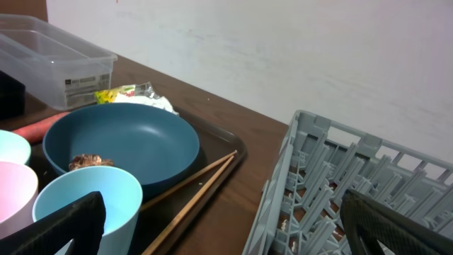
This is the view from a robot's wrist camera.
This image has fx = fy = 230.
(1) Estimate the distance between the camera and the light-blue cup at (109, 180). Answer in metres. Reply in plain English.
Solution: The depth of the light-blue cup at (109, 180) is 0.22 metres.
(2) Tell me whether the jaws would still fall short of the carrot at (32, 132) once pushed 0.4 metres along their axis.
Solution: no
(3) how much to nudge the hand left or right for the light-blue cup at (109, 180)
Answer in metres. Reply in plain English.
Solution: The arm's lateral step to align the jaws with the light-blue cup at (109, 180) is 0.11 metres left.
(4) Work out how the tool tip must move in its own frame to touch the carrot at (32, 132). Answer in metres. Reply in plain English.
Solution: In the gripper frame, the offset from the fingertips to the carrot at (32, 132) is 0.28 metres left, 0.07 metres down and 0.22 metres forward.
